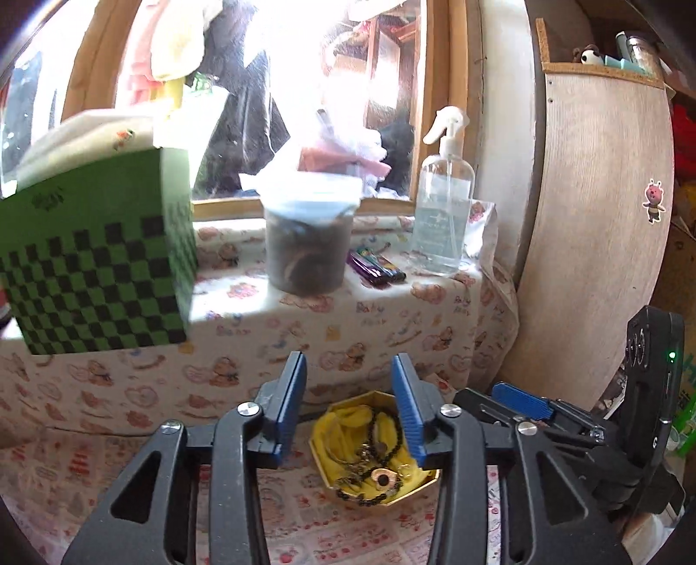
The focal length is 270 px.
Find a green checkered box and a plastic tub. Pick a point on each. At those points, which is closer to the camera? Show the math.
Green checkered box: pixel (119, 232), depth ≈ 11.1 cm
Plastic tub: pixel (310, 208), depth ≈ 20.8 cm
Comparison: 11.1 < 20.8
Closer: green checkered box
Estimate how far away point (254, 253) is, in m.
0.290
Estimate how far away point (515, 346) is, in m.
0.345
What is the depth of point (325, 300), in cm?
23.6
